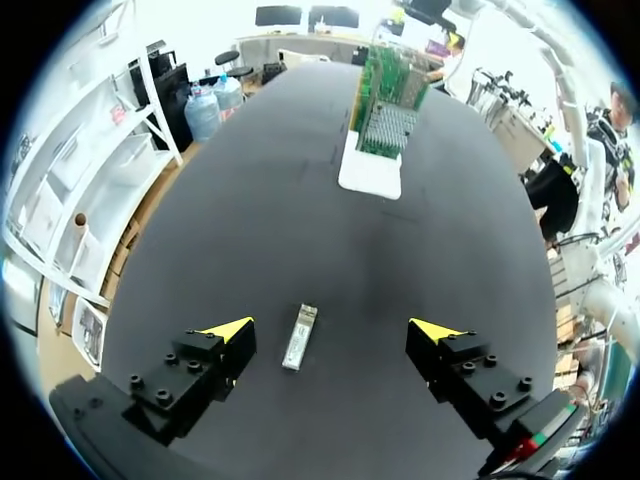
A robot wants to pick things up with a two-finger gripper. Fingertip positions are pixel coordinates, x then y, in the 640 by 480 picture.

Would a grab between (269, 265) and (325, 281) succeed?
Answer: No

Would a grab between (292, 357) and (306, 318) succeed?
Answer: No

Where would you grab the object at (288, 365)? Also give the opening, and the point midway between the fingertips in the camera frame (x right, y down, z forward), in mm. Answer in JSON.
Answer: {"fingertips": [[279, 331], [320, 344]], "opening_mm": 36, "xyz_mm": [-26, 79, 165]}

